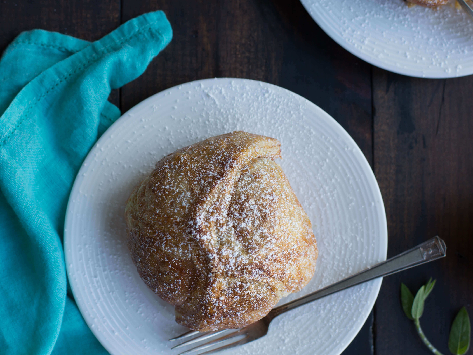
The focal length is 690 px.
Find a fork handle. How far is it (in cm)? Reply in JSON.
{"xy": [372, 272], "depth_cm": 41.4}
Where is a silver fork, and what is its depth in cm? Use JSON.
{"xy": [262, 325], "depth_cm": 41.8}
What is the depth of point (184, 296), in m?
0.387
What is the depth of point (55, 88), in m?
0.435
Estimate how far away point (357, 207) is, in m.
0.425
